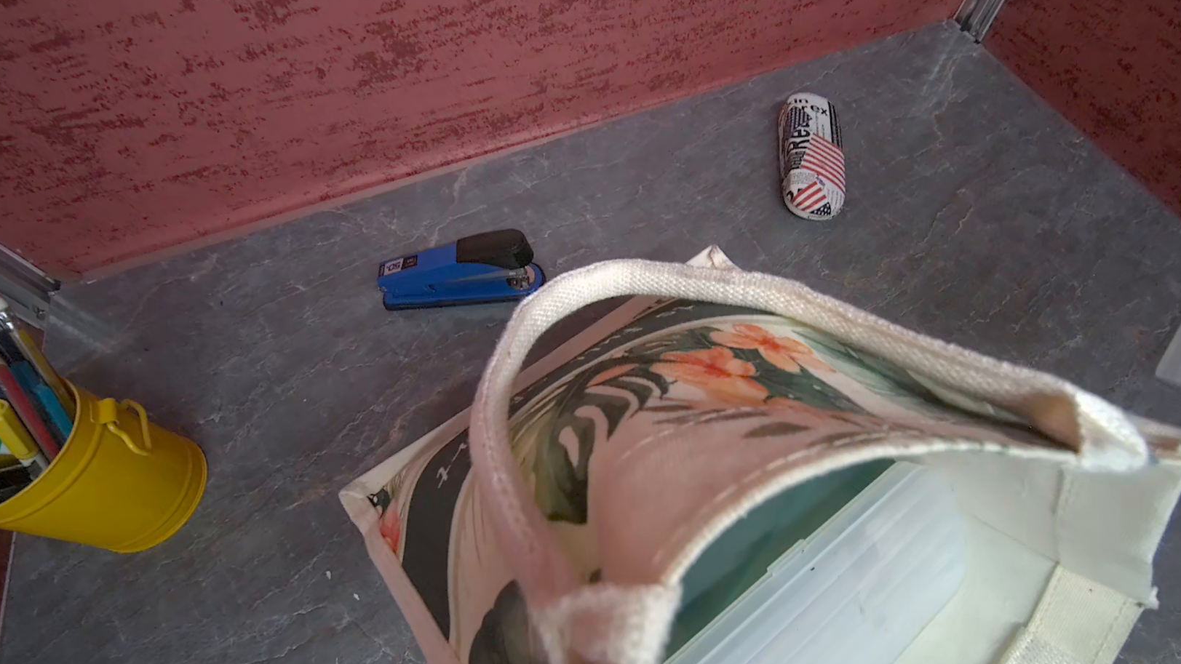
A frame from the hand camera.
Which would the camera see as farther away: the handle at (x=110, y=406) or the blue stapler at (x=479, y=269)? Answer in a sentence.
Of the handle at (x=110, y=406) and the blue stapler at (x=479, y=269), the one sitting further away is the blue stapler.
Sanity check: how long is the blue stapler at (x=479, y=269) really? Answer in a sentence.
The object referred to as the blue stapler at (x=479, y=269) is roughly 0.144 metres long.
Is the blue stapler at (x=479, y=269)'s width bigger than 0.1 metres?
No
